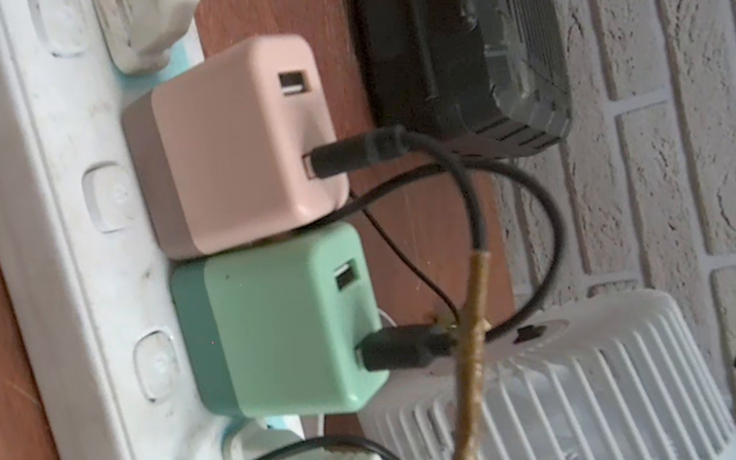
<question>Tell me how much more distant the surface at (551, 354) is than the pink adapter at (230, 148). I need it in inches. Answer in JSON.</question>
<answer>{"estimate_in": 4.1}</answer>
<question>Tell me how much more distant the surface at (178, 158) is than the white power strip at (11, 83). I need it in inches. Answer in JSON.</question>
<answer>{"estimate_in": 0.8}</answer>
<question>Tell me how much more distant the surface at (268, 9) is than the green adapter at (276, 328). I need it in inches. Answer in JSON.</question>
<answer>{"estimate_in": 5.2}</answer>
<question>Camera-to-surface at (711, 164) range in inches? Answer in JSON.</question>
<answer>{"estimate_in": 25.7}</answer>
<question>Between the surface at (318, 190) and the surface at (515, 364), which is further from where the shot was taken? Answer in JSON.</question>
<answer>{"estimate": "surface at (515, 364)"}</answer>
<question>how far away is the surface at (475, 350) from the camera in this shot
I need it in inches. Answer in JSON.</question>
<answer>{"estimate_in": 5.4}</answer>
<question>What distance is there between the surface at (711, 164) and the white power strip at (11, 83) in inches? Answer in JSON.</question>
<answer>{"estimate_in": 25.4}</answer>
